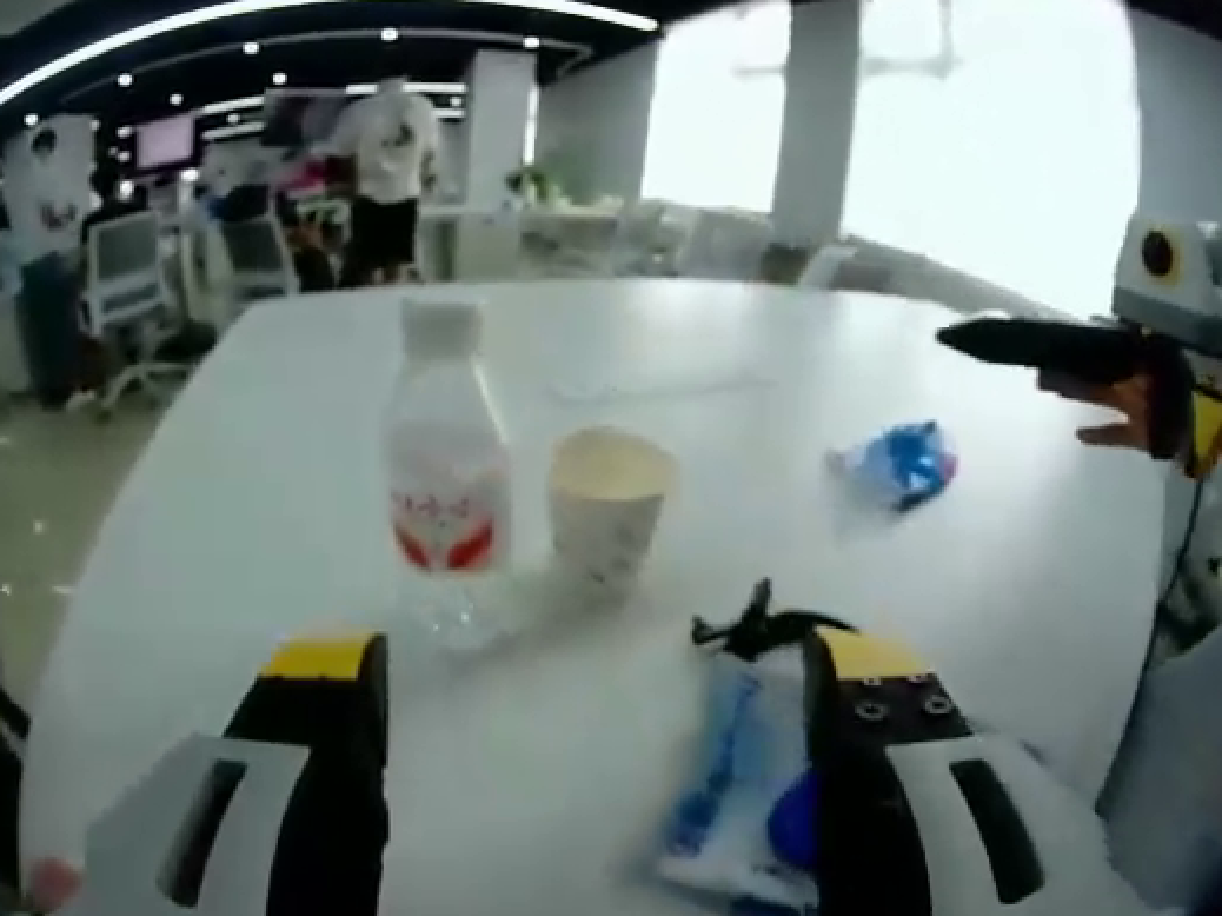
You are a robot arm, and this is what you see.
Physically, the paper cup is about 3.9 inches in length.
